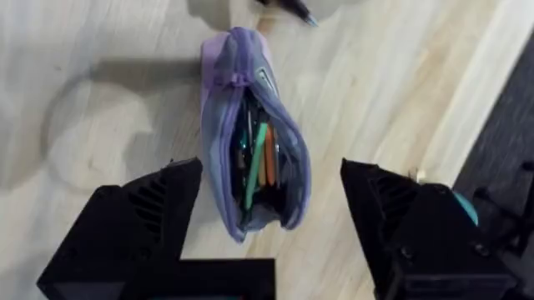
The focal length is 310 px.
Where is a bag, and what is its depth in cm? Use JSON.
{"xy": [251, 150], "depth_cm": 34.7}
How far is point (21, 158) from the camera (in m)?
0.306
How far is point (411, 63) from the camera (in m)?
0.419
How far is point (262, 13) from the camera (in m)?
0.338
